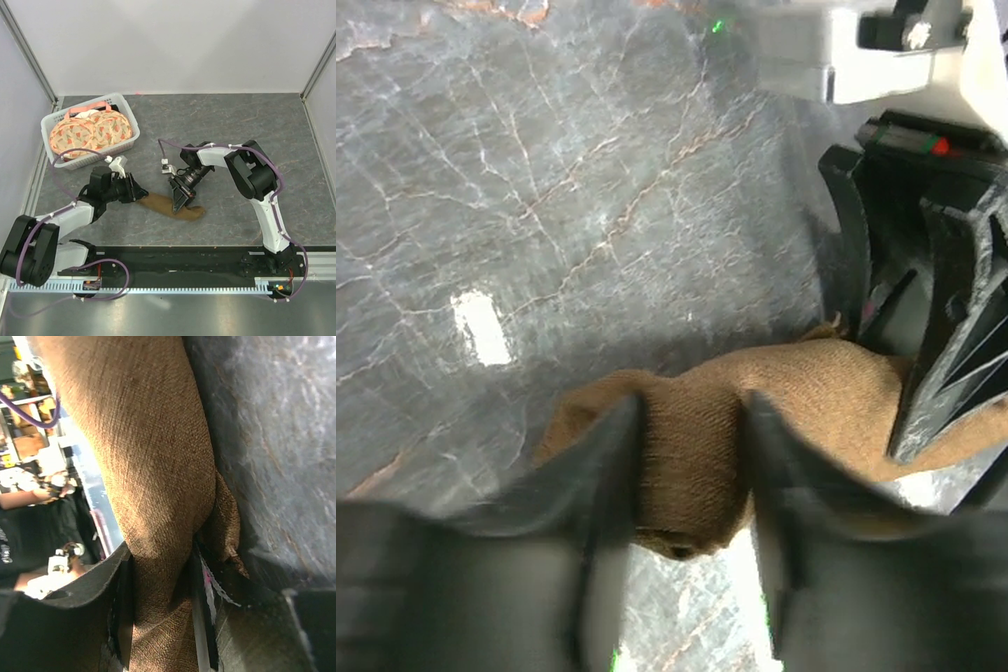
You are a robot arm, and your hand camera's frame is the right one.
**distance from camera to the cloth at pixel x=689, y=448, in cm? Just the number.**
13.6

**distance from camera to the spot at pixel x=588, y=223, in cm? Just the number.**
17.7

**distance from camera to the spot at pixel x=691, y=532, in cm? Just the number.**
12.9

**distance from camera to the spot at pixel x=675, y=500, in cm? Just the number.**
13.0

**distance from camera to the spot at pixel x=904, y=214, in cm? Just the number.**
20.9

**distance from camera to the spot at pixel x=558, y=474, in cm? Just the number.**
9.3

